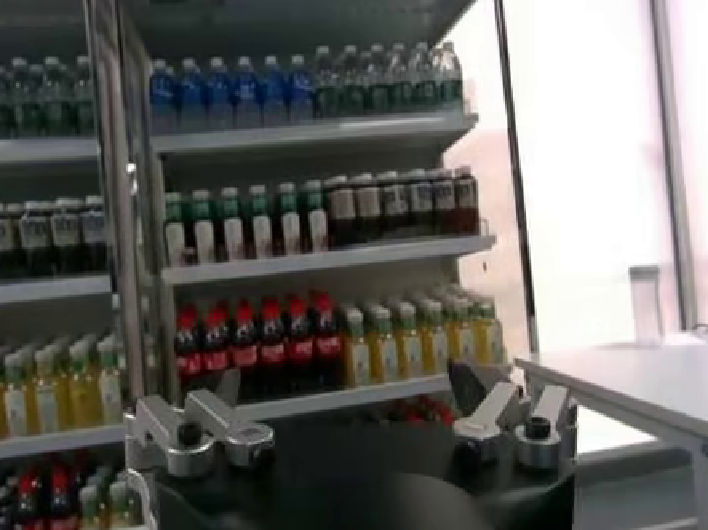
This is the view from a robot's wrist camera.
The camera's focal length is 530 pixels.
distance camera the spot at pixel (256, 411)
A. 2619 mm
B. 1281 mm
B. 1281 mm
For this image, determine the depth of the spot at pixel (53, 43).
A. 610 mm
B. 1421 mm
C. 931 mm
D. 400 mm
B. 1421 mm
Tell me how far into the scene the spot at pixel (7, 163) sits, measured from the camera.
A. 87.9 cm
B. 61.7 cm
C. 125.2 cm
C. 125.2 cm
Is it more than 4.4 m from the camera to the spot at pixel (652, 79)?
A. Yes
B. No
B. No
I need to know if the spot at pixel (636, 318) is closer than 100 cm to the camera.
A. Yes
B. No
B. No
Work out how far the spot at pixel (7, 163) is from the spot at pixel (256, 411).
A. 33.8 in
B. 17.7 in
A. 33.8 in
